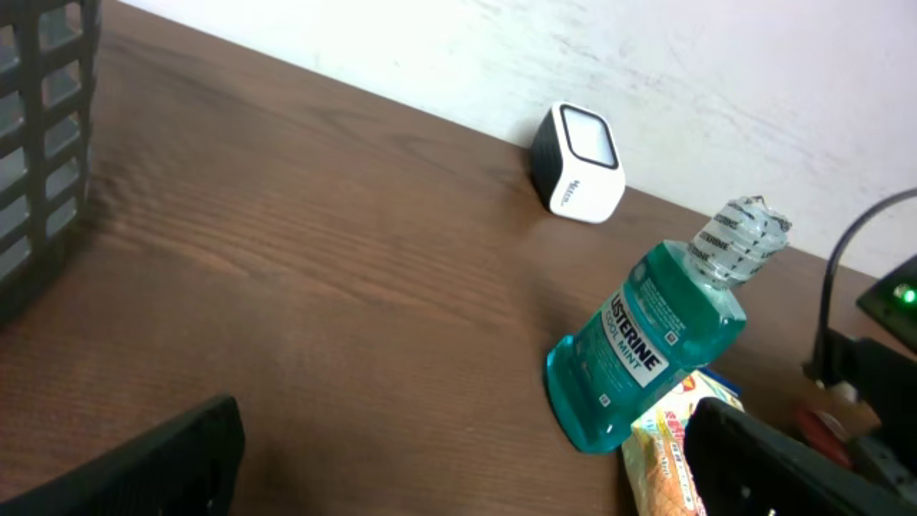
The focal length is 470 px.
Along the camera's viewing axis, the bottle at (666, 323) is 24.4 cm out.
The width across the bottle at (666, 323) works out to 6.2 cm.
